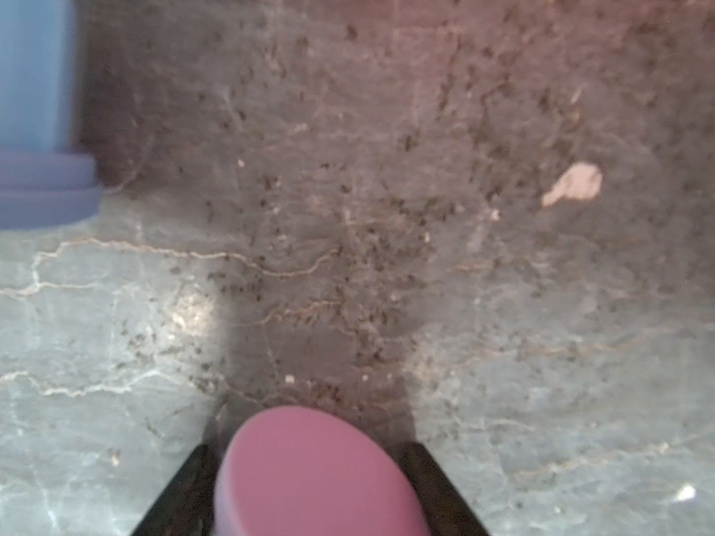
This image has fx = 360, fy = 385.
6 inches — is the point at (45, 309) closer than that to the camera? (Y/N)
Y.
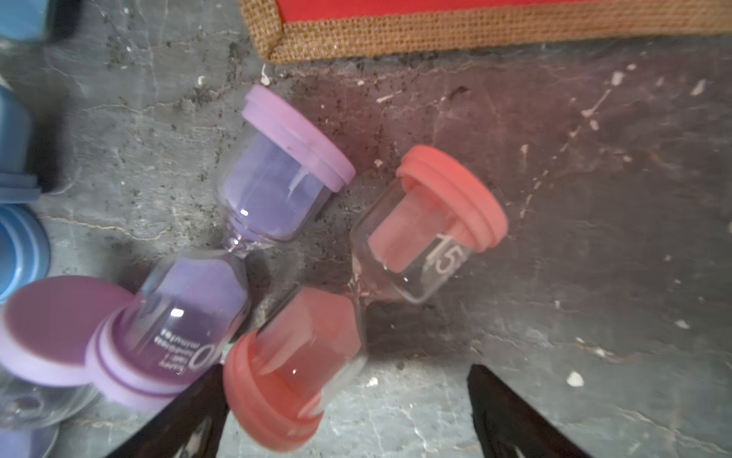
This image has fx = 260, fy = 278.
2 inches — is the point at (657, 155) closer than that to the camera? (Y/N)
N.
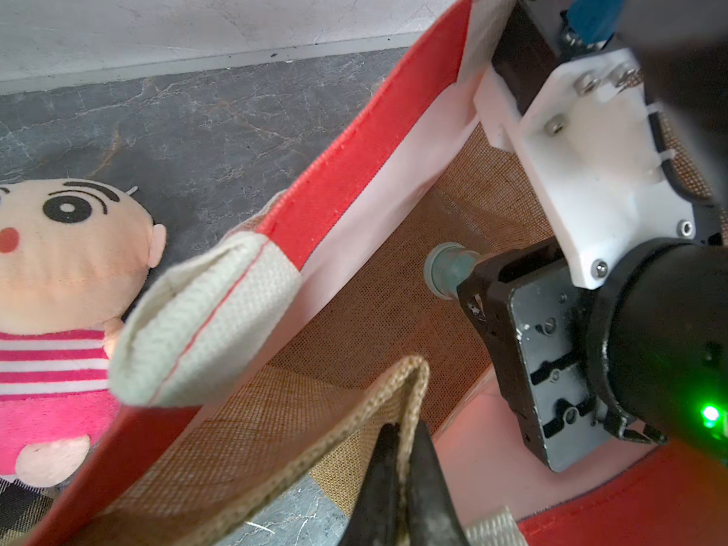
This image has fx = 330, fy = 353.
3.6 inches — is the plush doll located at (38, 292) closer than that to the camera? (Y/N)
N.
